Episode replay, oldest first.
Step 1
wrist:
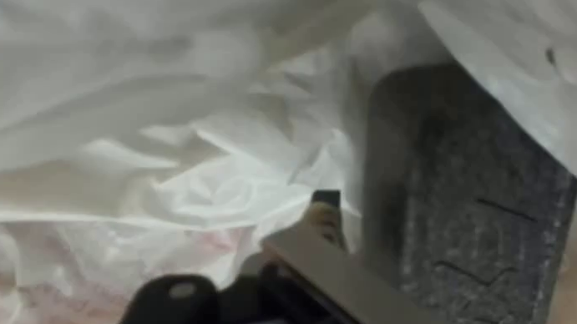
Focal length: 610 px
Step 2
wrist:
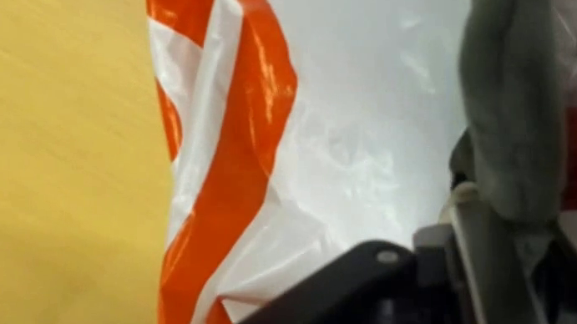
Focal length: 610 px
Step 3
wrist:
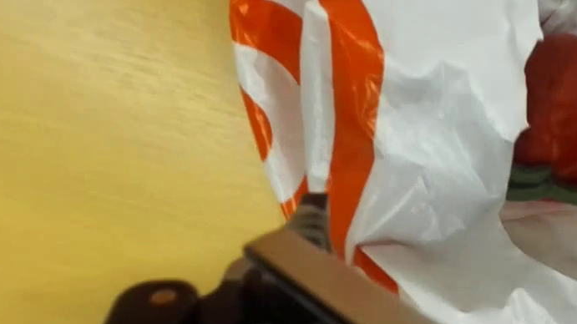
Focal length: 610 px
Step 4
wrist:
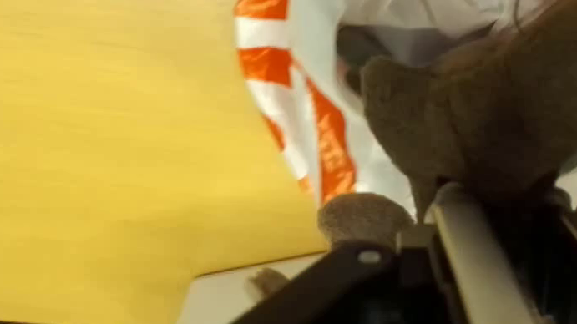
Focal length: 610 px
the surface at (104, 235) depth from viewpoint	643mm
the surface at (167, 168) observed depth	533mm
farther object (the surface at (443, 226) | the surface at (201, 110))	The surface at (201, 110)
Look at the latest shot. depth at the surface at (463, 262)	106mm
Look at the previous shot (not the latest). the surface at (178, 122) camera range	370mm
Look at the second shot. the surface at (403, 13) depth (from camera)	153mm
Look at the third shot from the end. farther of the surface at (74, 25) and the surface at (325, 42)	The surface at (74, 25)
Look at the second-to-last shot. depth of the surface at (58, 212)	431mm
